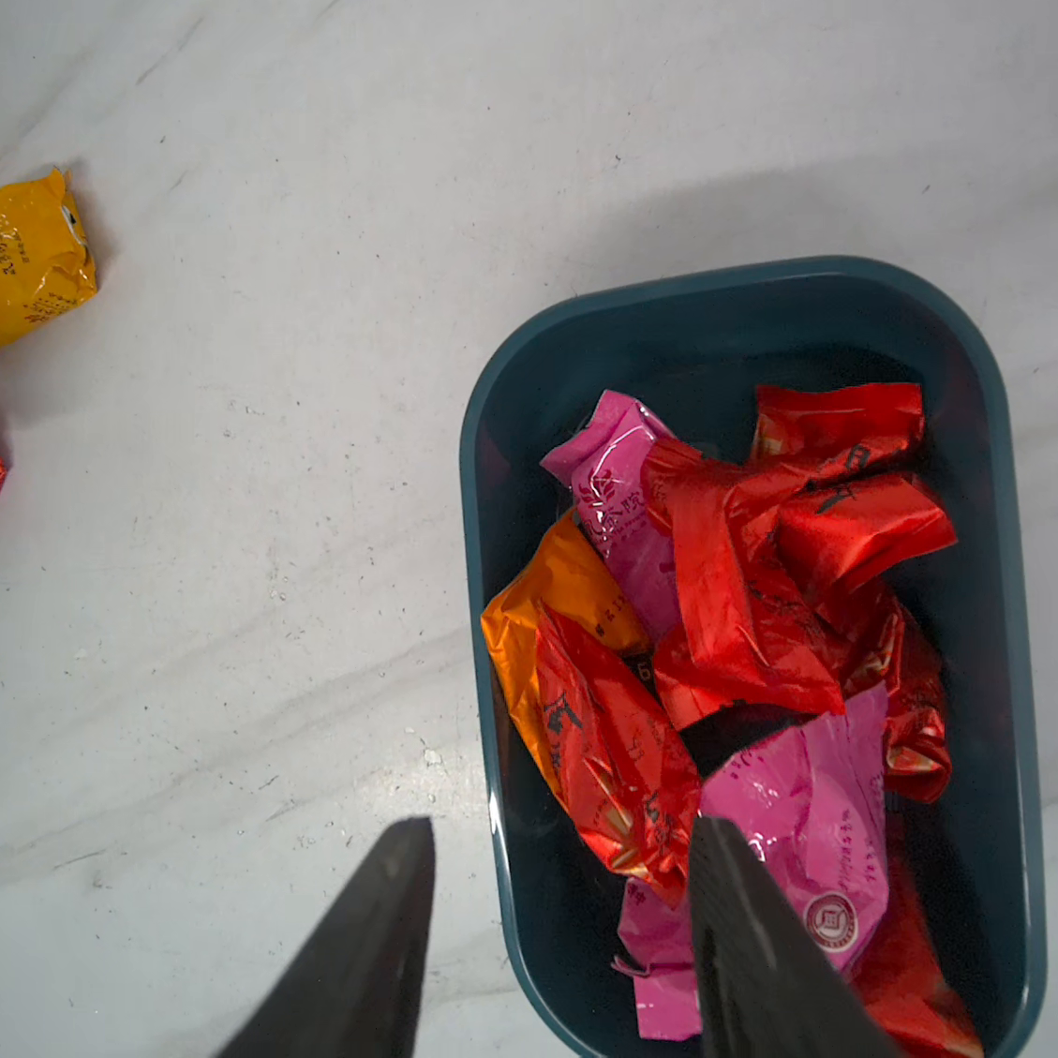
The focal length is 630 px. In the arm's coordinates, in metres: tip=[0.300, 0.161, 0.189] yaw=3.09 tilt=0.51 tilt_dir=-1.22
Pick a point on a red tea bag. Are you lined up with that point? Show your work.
Red tea bag: at (631, 786)
Spot straight below the gripper: (646, 653)
Gap right in the image ≈ -0.002 m
Gap up in the image ≈ -0.029 m
Image right, in the arm's axes = (cos(yaw), sin(yaw)) = (cos(3.09), sin(3.09)) = (-0.999, 0.052)
Image up, in the arm's axes = (-sin(yaw), cos(yaw)) = (-0.052, -0.999)
Move = gap right × image right + gap up × image up = -0.002 × (-0.999, 0.052) + (-0.029) × (-0.052, -0.999) = (0.004, 0.029) m
New position = tip + move = (0.300, 0.161) + (0.004, 0.029) = (0.304, 0.190) m
Distance to move = √(0.004² + 0.029²) = 0.029 m
Lined up (within 0.02 m)? 0.029 ≥ 0.02, so no
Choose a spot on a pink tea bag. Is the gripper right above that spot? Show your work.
Pink tea bag: at (600, 458)
Spot straight below the gripper: (646, 653)
Gap right in the image ≈ -0.018 m
Gap up in the image ≈ 0.063 m
Image right, in the arm's axes = (cos(yaw), sin(yaw)) = (cos(3.09), sin(3.09)) = (-0.999, 0.052)
Image up, in the arm's axes = (-sin(yaw), cos(yaw)) = (-0.052, -0.999)
Move = gap right × image right + gap up × image up = -0.018 × (-0.999, 0.052) + 0.063 × (-0.052, -0.999) = (0.015, -0.064) m
New position = tip + move = (0.300, 0.161) + (0.015, -0.064) = (0.315, 0.097) m
Distance to move = √(0.015² + (-0.064)²) = 0.066 m
Lined up (within 0.02 m)? 0.066 ≥ 0.02, so no
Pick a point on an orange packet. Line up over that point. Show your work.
Orange packet: at (0, 267)
Spot straight below the gripper: (646, 653)
Gap right in the image ≈ -0.309 m
Gap up in the image ≈ 0.149 m
Image right, in the arm's axes = (cos(yaw), sin(yaw)) = (cos(3.09), sin(3.09)) = (-0.999, 0.052)
Image up, in the arm's axes = (-sin(yaw), cos(yaw)) = (-0.052, -0.999)
Move = gap right × image right + gap up × image up = -0.309 × (-0.999, 0.052) + 0.149 × (-0.052, -0.999) = (0.301, -0.165) m
New position = tip + move = (0.300, 0.161) + (0.301, -0.165) = (0.601, -0.004) m
Distance to move = √(0.301² + (-0.165)²) = 0.343 m
Lined up before the move (within 0.02 m)? 0.343 ≥ 0.02, so no
